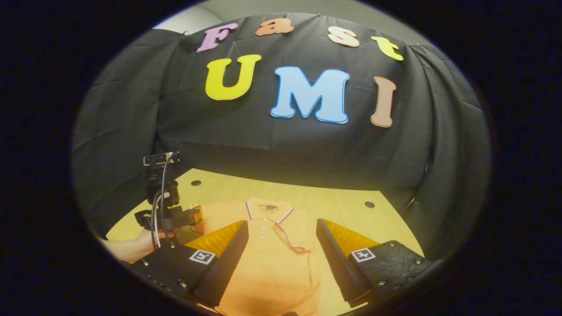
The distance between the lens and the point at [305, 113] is 57.6 cm.
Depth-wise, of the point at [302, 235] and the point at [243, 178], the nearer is the point at [302, 235].
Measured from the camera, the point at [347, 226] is 40.9 cm away.
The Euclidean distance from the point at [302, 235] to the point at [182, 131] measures 83.2 cm.
